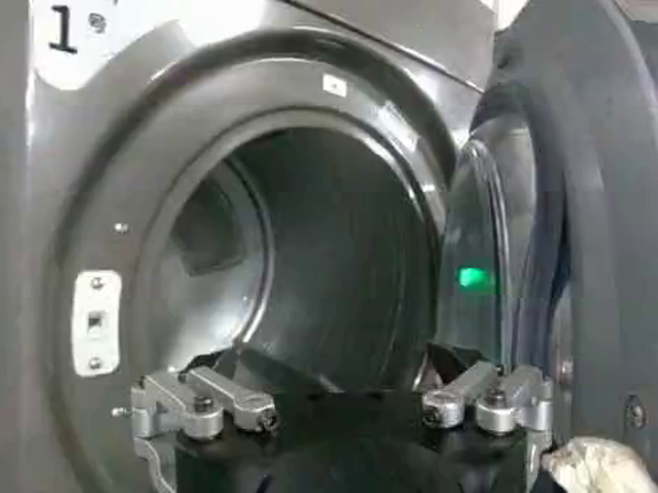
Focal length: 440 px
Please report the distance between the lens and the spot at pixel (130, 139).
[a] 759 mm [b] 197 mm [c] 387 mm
[c] 387 mm
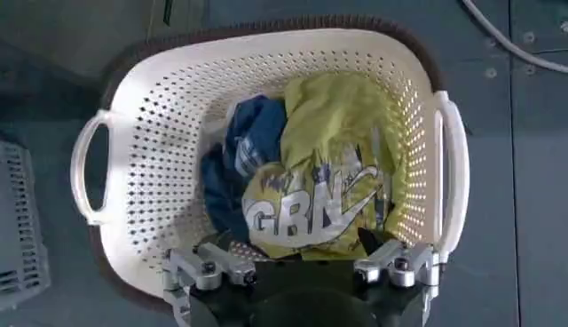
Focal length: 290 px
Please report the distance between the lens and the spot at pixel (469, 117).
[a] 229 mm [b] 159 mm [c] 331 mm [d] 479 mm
[d] 479 mm
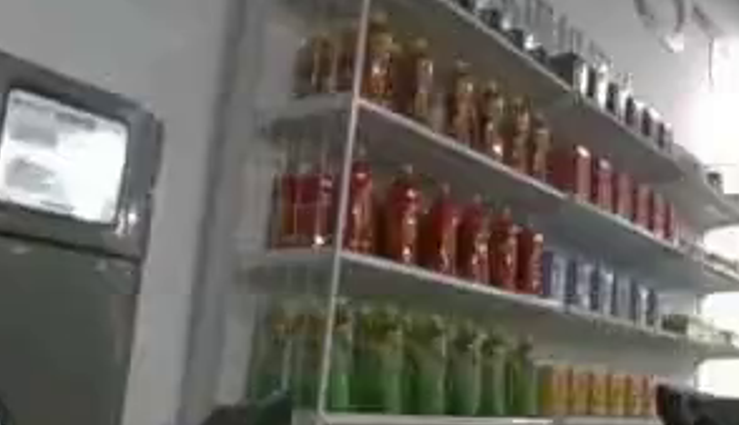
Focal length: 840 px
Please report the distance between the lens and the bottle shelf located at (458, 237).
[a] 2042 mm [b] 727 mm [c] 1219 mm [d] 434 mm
[a] 2042 mm
